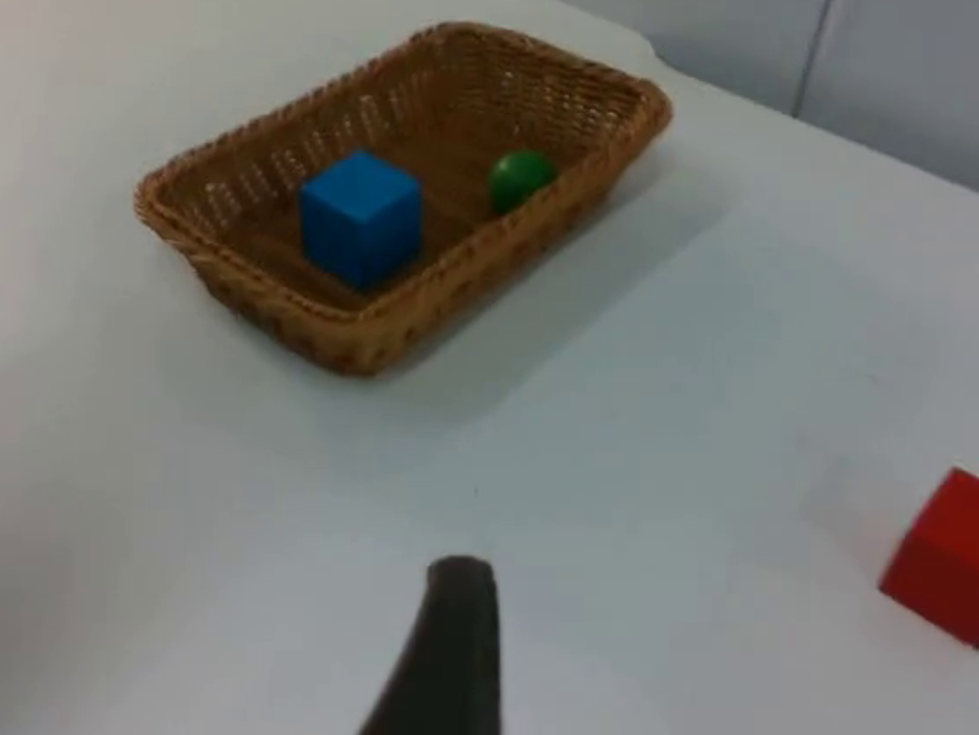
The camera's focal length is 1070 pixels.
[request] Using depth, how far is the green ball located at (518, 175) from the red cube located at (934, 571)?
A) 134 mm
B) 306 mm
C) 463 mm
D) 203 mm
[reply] B) 306 mm
